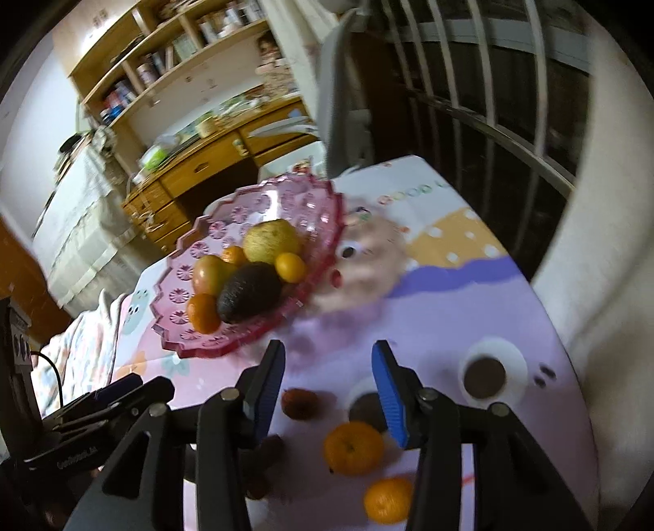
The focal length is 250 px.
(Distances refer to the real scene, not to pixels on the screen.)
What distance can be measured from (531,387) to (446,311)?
0.368ft

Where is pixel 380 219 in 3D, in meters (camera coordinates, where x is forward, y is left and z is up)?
(0.318, -0.069, 0.081)

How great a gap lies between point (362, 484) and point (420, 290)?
0.618 ft

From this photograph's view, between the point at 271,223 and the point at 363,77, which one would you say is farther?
the point at 363,77

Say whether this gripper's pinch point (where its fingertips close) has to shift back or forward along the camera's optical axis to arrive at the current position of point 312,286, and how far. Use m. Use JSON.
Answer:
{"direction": "forward", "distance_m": 0.071}

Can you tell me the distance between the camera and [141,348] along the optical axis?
0.333 metres

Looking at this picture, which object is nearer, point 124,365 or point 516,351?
point 516,351

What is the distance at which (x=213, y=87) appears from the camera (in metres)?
1.053

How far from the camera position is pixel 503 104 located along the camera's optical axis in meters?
0.233

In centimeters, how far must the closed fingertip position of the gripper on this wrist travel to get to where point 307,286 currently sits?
7.9

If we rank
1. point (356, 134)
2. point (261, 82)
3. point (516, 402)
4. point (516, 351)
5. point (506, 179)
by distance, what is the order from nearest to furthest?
1. point (516, 402)
2. point (516, 351)
3. point (506, 179)
4. point (356, 134)
5. point (261, 82)

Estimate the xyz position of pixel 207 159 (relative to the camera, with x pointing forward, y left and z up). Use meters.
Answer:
(0.959, 0.556, 0.564)

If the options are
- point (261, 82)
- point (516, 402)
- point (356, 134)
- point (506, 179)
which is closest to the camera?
point (516, 402)

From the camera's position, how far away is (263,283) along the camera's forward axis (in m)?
0.245

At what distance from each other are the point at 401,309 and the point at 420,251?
0.076m

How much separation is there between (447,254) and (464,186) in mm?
350

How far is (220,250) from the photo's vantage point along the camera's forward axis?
1.172 feet

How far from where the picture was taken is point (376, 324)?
235mm

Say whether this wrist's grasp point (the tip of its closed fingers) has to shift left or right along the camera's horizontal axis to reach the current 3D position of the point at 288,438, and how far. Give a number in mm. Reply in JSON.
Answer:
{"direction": "left", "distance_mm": 37}

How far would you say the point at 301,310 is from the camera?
0.898 feet

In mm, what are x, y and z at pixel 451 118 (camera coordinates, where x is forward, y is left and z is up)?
(394, -257, 340)

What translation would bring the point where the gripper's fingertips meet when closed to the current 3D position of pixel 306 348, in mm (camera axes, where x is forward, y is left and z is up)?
(115, 23, -30)

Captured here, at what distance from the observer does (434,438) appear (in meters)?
0.057

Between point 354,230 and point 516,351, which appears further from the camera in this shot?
point 354,230

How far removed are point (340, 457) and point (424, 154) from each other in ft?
2.515

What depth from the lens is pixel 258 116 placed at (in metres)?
0.854

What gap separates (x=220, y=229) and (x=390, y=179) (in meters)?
0.279
